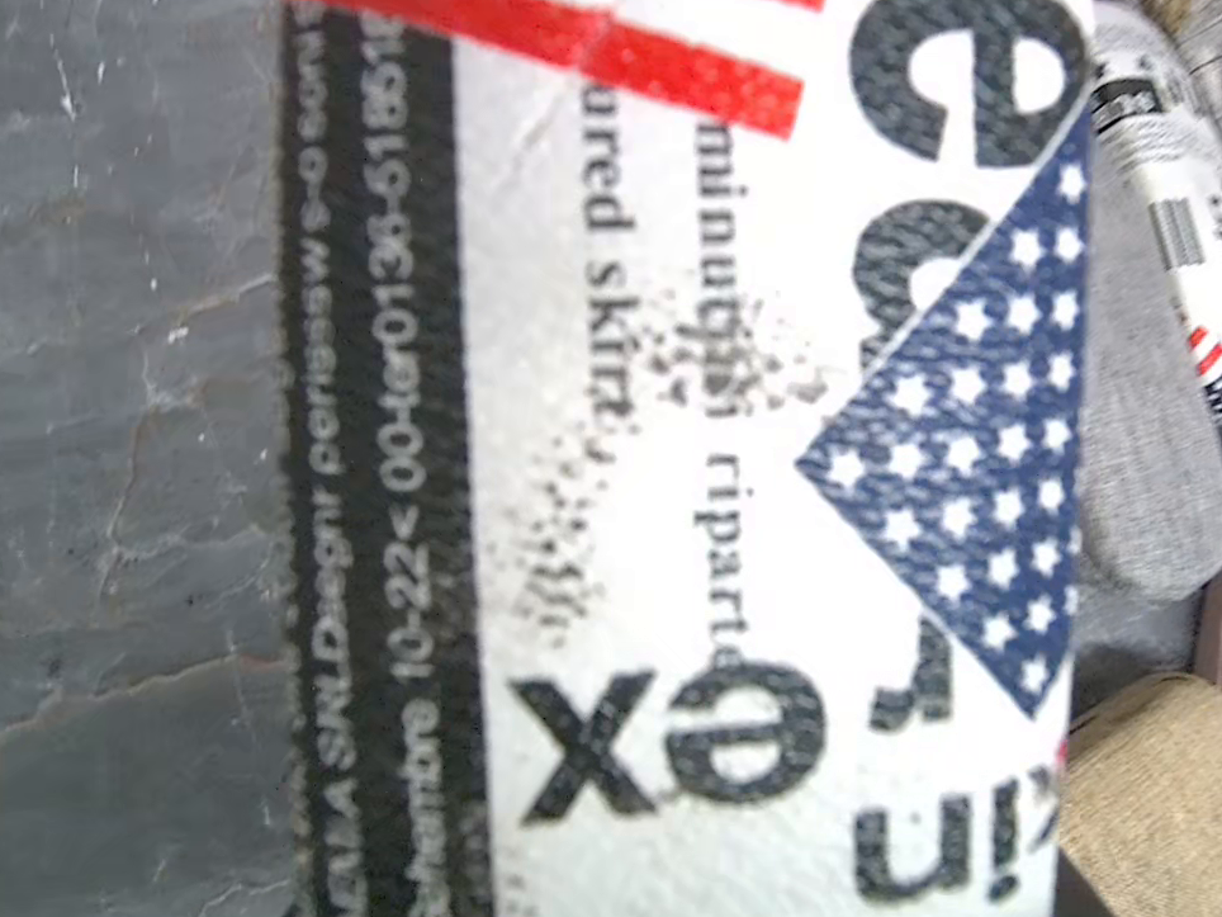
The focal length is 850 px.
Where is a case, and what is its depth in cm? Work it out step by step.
Location: (691, 445)
Opposite edges: (285, 417), (1078, 417)
Size in pixels = 1078 - 285 = 793 px
Real size: about 5.3 cm
Depth = focal length * real size / size in pixels = 850 * 5.3 / 793 = 5.7 cm
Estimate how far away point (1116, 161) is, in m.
0.31
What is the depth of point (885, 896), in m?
0.06
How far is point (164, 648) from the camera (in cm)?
19.5
